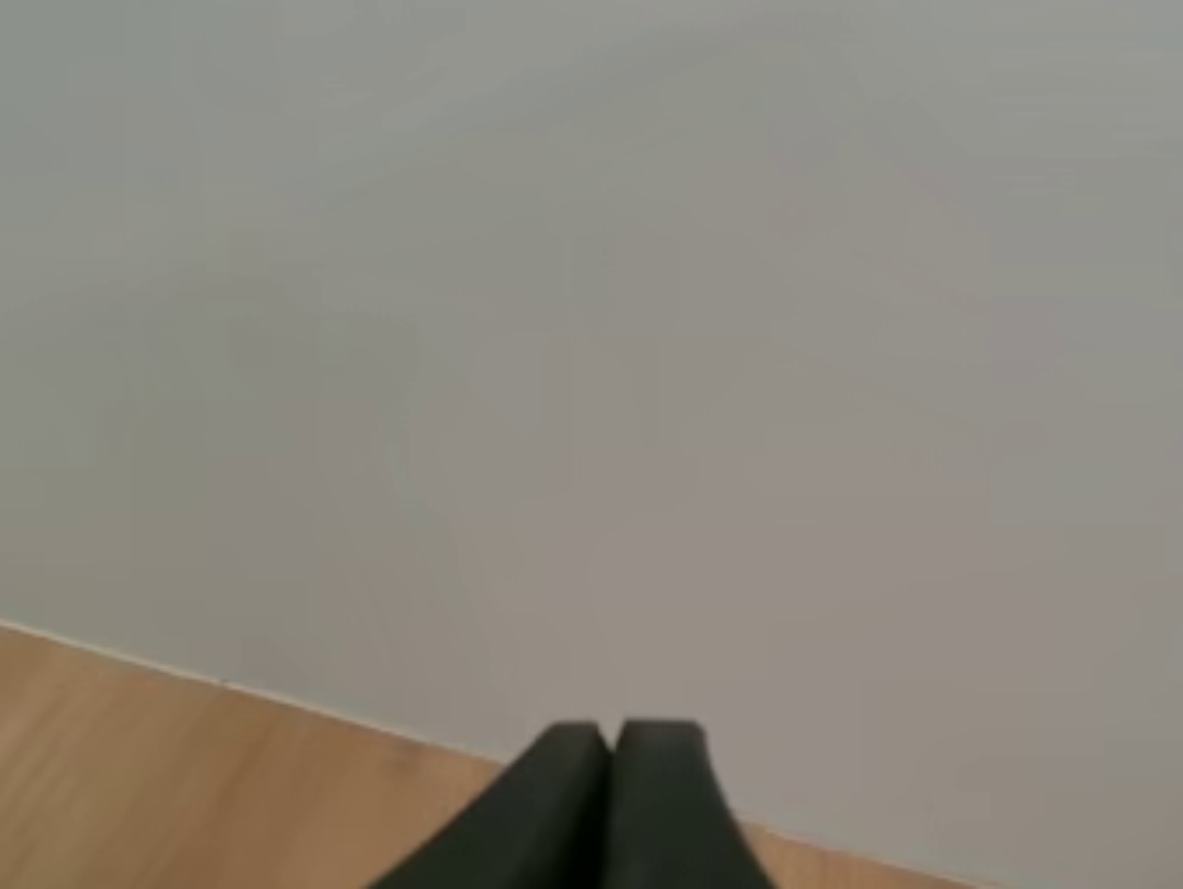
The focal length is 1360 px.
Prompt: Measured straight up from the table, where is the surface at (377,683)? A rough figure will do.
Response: 19 millimeters.

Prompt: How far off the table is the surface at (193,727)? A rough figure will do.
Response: 0 millimeters.

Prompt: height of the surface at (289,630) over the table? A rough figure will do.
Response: 32 millimeters.

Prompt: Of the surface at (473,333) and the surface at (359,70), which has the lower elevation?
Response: The surface at (473,333).

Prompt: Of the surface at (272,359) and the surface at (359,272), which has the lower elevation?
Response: The surface at (272,359).

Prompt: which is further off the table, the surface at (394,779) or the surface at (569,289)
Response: The surface at (569,289).

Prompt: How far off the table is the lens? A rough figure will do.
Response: 361 millimeters.

